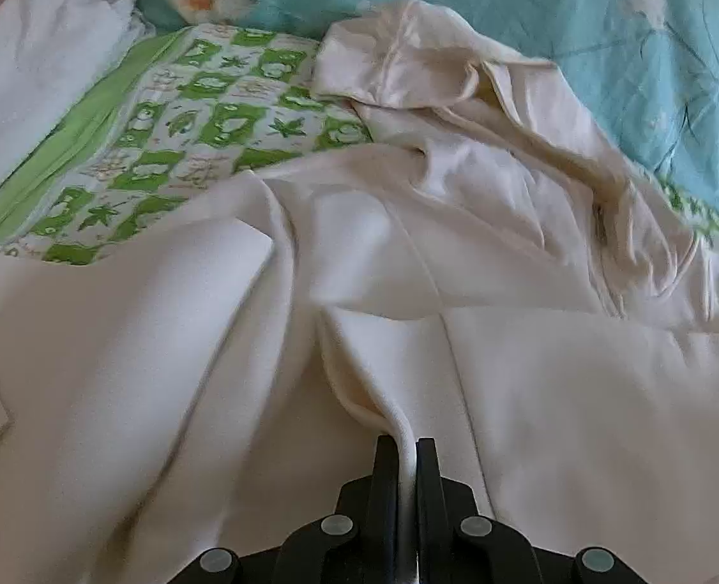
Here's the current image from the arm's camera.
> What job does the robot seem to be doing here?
Folding clothing
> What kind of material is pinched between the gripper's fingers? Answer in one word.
Fabric
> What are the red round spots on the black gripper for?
The round spots are grey, not red.
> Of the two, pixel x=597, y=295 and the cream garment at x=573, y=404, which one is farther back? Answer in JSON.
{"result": "pixel x=597, y=295"}
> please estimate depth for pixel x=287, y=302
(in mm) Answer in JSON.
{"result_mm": 142}
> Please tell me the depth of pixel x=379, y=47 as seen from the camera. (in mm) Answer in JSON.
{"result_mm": 279}
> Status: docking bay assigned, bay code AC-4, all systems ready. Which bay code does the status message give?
The bay code is AC-4.
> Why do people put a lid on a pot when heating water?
A lid keeps heat in, so the water boils faster.
